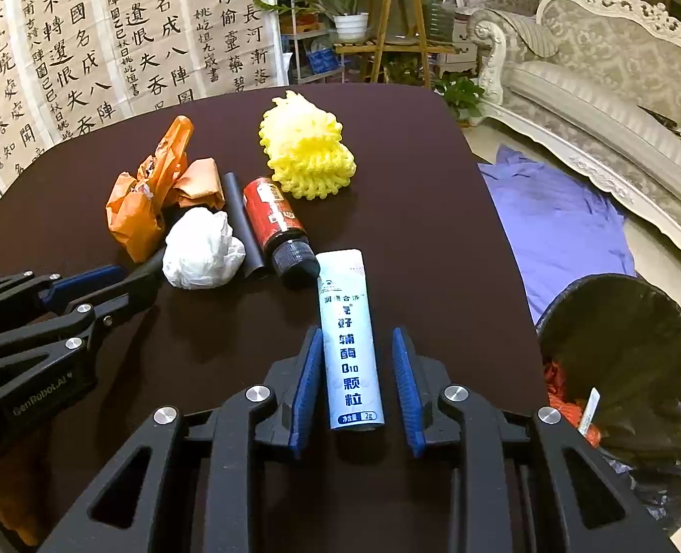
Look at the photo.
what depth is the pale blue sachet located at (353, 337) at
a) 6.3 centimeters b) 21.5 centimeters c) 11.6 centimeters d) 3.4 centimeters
c

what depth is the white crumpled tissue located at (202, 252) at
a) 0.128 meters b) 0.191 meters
a

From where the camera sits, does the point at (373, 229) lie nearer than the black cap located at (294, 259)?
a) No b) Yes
a

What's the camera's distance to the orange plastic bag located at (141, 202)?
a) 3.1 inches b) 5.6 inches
b

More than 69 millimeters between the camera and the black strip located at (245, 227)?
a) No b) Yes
b

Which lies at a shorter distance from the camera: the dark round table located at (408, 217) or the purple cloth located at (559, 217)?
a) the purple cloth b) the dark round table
b

